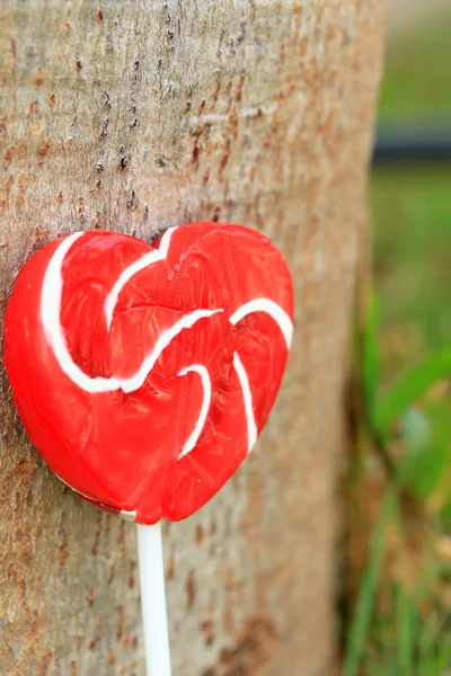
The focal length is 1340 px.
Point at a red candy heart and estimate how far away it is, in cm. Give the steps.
Position in the image: (149, 361)
Endpoints: (68, 482), (239, 225)
Size in the image = √((239 − 68)² + (482 − 225)²) = 309 px
True size ≈ 6.3 cm
Depth = focal length × true size / size in the image = 1340 × 6.3 / 309 = 27.3 cm
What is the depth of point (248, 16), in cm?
29.5
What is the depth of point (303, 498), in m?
0.39
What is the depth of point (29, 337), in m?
0.25
